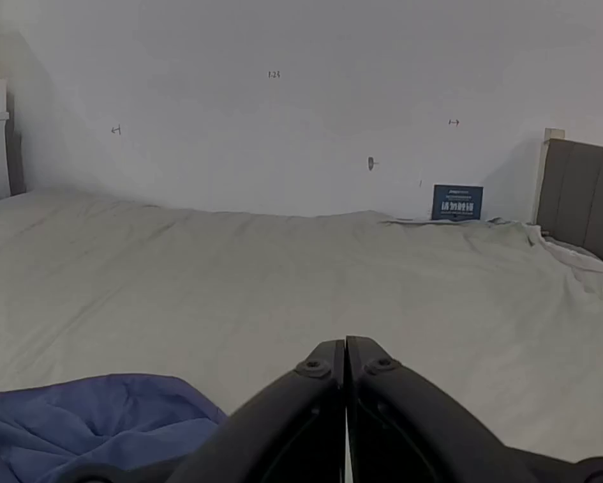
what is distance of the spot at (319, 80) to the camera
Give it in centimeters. 109.7 cm
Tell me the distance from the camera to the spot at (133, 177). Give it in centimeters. 132.2 cm
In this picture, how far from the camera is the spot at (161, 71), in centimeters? 116.8 cm
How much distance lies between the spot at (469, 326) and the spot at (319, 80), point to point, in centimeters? 89.0 cm
